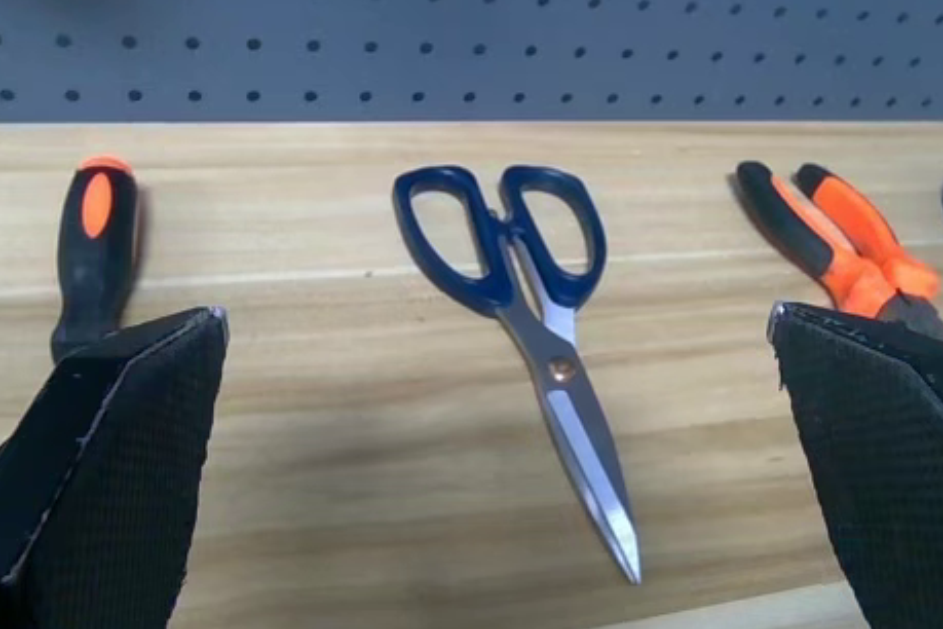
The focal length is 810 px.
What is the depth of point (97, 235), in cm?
26.0
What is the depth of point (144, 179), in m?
0.320
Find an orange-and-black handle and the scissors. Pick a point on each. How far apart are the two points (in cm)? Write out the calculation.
Orange-and-black handle: pixel (101, 212), depth: about 26.6 cm
Scissors: pixel (494, 294), depth: about 28.7 cm
Difference in the image plane: about 13.4 cm
Depth difference = 28.7 - 26.6 = 2.1 cm
Distance = sqrt(difference in the image plane^2 + depth difference^2) = sqrt(13.4^2 + 2.1^2) = 13.6 cm
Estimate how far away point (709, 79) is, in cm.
39.6
